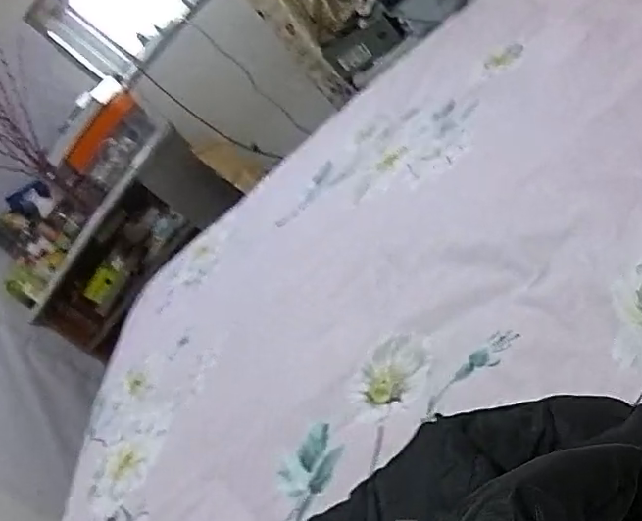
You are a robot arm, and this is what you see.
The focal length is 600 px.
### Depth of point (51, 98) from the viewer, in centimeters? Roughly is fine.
204

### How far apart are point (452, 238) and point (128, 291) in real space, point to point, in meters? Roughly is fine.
1.65

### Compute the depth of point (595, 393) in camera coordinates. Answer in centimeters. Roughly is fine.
36

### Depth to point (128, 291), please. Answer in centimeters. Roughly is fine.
205

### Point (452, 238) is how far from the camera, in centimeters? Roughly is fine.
61

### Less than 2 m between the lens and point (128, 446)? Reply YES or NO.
YES

